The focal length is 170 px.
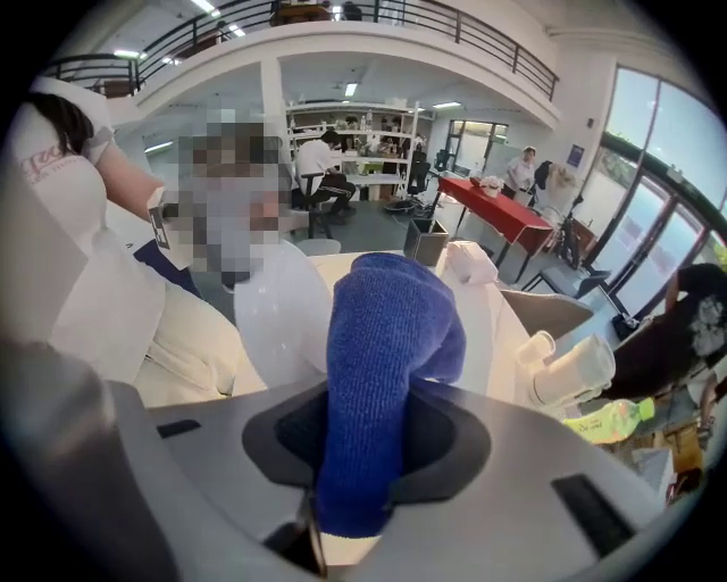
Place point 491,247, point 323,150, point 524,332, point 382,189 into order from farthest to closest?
point 382,189 > point 491,247 > point 323,150 > point 524,332

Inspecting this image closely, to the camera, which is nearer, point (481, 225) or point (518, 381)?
point (518, 381)

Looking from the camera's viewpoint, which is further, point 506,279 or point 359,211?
point 359,211

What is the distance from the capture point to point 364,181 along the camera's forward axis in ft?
8.42

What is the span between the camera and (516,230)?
3.296 feet

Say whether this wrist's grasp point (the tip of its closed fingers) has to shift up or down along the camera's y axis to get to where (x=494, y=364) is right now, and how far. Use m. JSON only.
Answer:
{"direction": "down", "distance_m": 0.107}

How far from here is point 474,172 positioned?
13.202ft

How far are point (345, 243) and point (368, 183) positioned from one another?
4.480 ft

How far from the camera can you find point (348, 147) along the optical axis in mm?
2385

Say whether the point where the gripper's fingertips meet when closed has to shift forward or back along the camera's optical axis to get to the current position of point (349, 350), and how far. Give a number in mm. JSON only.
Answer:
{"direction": "back", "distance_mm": 28}

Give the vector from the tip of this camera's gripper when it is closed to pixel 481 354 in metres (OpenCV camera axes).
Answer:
(0.259, 0.086, 0.223)

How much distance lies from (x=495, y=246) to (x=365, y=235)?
196.2 centimetres

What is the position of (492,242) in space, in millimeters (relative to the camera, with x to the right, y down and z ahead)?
(1906, -747, 2239)

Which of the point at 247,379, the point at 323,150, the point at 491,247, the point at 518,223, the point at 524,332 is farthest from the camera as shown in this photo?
the point at 491,247

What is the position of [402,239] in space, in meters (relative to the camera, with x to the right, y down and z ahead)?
(0.439, -0.658, 2.088)

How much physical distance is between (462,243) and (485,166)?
539.3 cm

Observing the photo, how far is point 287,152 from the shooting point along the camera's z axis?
77.59 inches

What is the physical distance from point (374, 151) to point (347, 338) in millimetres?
3254

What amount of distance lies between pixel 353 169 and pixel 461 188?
8.388 feet

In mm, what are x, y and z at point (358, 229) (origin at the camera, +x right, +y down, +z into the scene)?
(-128, -845, 2241)

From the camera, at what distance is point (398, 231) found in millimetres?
2200

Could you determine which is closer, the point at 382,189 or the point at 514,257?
the point at 514,257

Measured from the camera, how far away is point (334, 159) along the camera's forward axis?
212.9cm

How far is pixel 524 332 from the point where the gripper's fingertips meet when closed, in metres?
0.50

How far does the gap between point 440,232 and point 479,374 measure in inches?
14.76

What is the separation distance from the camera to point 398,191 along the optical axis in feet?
10.18

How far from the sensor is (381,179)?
2.69 meters
